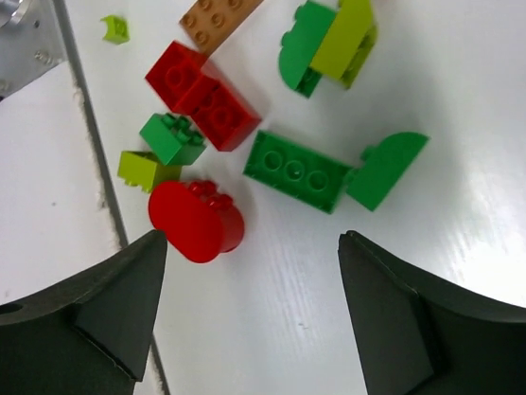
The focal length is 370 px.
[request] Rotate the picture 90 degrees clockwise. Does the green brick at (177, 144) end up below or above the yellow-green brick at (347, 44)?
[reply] above
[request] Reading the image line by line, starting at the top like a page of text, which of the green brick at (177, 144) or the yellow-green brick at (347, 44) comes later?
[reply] the green brick
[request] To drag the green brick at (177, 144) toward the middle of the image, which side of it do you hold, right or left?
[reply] right
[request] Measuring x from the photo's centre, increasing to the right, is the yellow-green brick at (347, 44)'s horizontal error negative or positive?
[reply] positive
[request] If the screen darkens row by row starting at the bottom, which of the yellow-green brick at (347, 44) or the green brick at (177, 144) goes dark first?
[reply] the green brick
